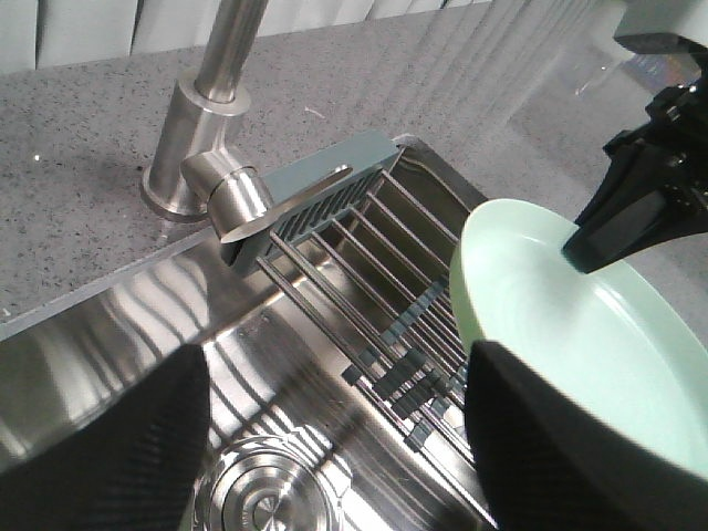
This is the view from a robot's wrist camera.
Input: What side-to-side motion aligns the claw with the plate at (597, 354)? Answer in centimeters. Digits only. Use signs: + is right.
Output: 15.0
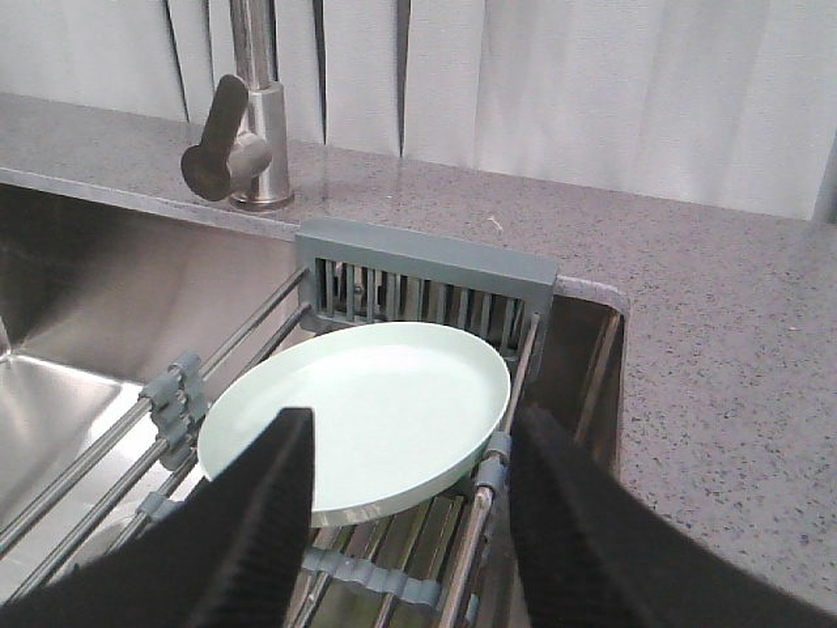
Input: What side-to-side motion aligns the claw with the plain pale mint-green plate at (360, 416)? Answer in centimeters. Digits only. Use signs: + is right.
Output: -3.0
